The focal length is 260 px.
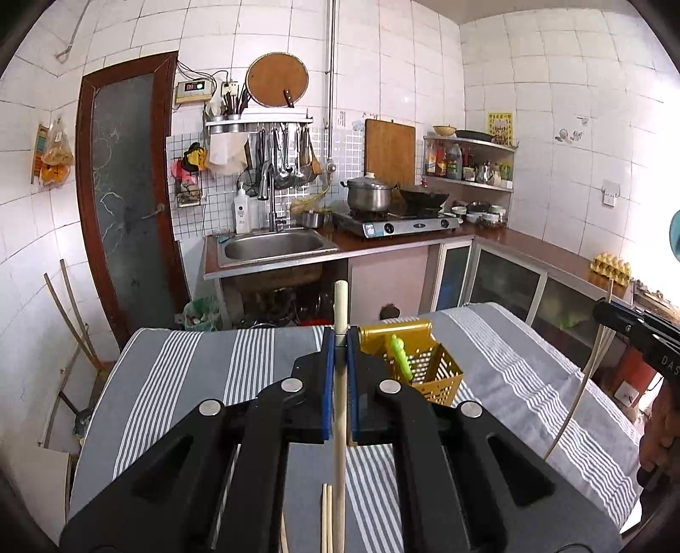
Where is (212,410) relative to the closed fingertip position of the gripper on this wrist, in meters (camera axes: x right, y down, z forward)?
(-0.038, 0.007, -0.066)

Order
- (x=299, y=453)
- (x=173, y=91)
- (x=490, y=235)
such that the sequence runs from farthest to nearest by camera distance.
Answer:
(x=490, y=235)
(x=173, y=91)
(x=299, y=453)

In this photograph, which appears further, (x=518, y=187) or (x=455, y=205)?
(x=455, y=205)

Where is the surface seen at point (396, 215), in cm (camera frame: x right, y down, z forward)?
(32.8, -32.4, 146.2)

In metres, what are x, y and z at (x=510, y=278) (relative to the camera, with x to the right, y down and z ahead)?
(1.026, 0.042, 1.337)

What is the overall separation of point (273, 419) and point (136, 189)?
158.0cm

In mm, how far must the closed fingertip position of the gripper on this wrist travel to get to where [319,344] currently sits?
428

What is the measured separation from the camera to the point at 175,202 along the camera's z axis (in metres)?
1.210

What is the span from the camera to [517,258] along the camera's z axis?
1.248 metres

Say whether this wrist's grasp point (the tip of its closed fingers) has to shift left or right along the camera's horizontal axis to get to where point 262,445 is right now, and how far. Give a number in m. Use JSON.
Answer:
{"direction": "left", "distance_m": 0.019}

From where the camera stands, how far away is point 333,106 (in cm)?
138.8

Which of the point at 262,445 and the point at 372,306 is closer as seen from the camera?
the point at 262,445

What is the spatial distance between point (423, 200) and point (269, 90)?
1.098 metres

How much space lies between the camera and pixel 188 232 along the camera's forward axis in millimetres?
1302

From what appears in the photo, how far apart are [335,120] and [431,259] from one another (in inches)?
40.41

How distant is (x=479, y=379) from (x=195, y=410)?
52.3cm

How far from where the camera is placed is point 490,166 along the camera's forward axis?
1.639m

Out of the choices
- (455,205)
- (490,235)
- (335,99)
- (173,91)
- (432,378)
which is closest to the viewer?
(432,378)

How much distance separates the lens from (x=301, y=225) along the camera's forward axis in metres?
1.505

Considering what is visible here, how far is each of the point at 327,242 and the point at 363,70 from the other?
1.235m

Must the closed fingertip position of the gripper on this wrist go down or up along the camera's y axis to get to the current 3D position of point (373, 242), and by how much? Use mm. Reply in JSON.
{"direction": "up", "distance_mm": 170}

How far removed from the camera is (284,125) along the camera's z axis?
127.8 cm

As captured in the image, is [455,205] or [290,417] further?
[455,205]

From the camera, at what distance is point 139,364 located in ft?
1.337

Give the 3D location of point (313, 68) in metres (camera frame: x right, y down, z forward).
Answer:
(-0.161, -1.230, 1.241)

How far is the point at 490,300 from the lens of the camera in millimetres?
1507

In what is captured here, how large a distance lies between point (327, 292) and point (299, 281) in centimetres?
32.5
